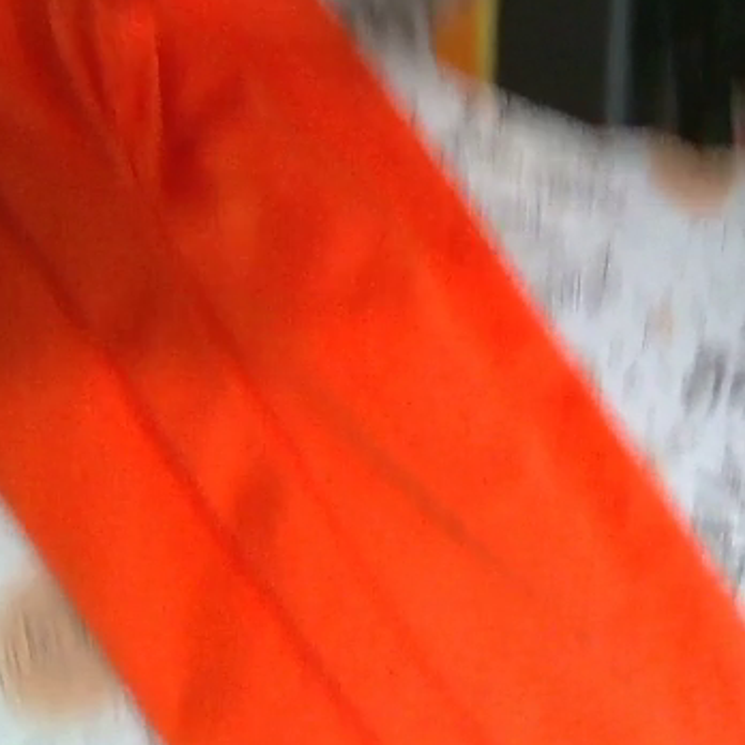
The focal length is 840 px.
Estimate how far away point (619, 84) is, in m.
0.199
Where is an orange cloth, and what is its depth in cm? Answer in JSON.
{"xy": [71, 120], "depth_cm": 24.8}
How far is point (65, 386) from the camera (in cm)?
23.5
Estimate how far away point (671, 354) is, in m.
0.320
